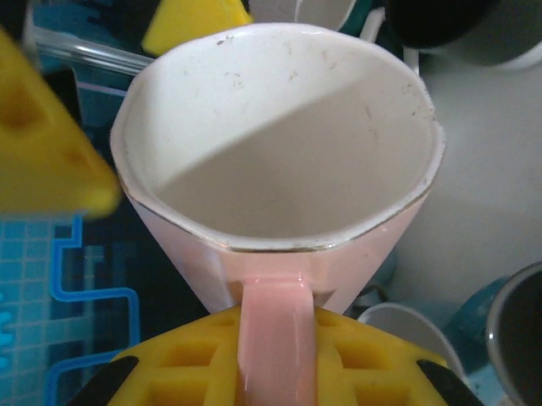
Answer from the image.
[request] Depth ordering question: the spot at pixel <266, 217> in front of the spot at pixel <261, 67> relative to the camera? Answer yes or no.
[reply] no
[request] Which is farther out, the spot at pixel <189, 21> or the spot at pixel <455, 262>?
[reply] the spot at pixel <455, 262>
[request] Estimate the distance that separates the spot at pixel <266, 217> and the spot at pixel <159, 293>.
[reply] 62.6 cm
[request] i need the depth for the spot at pixel <159, 293>
[reply] 69.5 cm
